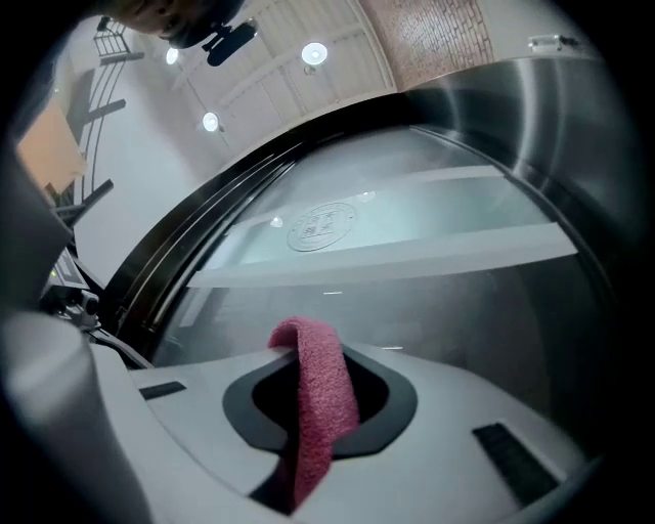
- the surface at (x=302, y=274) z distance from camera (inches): 6.9
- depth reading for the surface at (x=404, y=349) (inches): 3.8
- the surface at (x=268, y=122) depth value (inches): 120.0
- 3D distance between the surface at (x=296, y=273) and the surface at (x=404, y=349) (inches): 5.3
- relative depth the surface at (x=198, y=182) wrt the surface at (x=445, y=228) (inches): 127.4
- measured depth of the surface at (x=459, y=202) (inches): 6.0
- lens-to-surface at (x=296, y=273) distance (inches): 7.1
